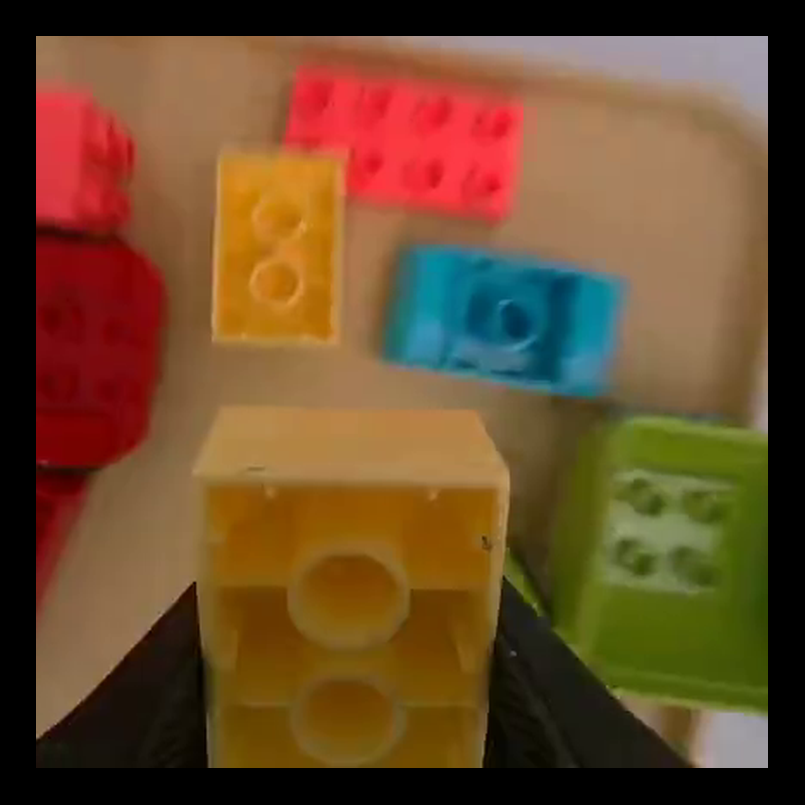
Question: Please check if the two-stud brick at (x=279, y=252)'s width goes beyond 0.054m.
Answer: no

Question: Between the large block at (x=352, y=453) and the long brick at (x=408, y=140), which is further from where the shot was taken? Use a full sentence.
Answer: In terms of distance to the camera, between the long brick at (x=408, y=140) and the large block at (x=352, y=453) the larger belongs to the long brick.

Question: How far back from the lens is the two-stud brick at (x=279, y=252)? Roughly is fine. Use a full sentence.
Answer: From the viewpoint of this photo, the two-stud brick at (x=279, y=252) is 0.17m away.

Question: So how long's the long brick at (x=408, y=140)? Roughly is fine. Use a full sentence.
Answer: The span of the long brick at (x=408, y=140) along its longest direction is 0.06m.

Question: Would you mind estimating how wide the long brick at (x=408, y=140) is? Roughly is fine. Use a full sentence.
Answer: The real width of the long brick at (x=408, y=140) is roughly 0.04m.

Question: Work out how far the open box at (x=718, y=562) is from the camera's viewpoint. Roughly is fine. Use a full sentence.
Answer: The camera sees the open box at (x=718, y=562) at a depth of 0.18m.

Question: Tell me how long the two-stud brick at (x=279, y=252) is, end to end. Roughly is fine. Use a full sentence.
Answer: The object referred to as the two-stud brick at (x=279, y=252) is roughly 0.05m long.

